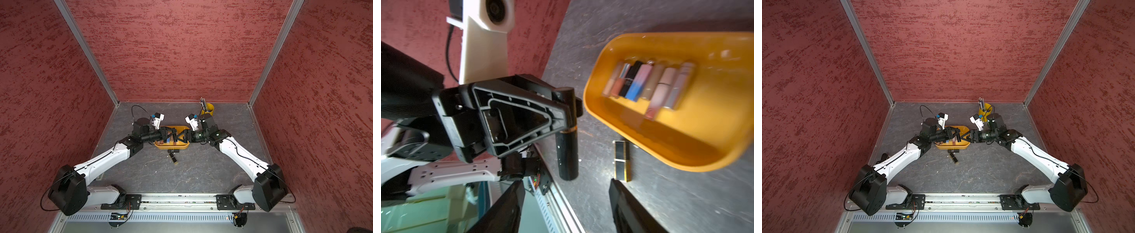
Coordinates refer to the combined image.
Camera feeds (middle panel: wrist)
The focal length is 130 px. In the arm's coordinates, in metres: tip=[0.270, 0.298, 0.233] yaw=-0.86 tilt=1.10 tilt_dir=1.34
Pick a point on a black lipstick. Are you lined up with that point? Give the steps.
Black lipstick: at (567, 153)
Where the gripper would land if lowered vertically: (660, 175)
Error right in the image ≈ -0.007 m
Error up in the image ≈ 0.024 m
Image right, in the arm's axes = (cos(yaw), sin(yaw)) = (cos(-0.86), sin(-0.86)) = (0.652, -0.758)
Image up, in the arm's axes = (-sin(yaw), cos(yaw)) = (0.758, 0.652)
Move = error right * image right + error up * image up = -0.007 * (0.652, -0.758) + 0.024 * (0.758, 0.652) = (0.014, 0.021) m
Target = tip + move = (0.270, 0.298) + (0.014, 0.021) = (0.284, 0.319) m
Length of the move = sqrt(0.014^2 + 0.021^2) = 0.025 m
Lined up (within 0.02 m)? 0.025 >= 0.02, so no
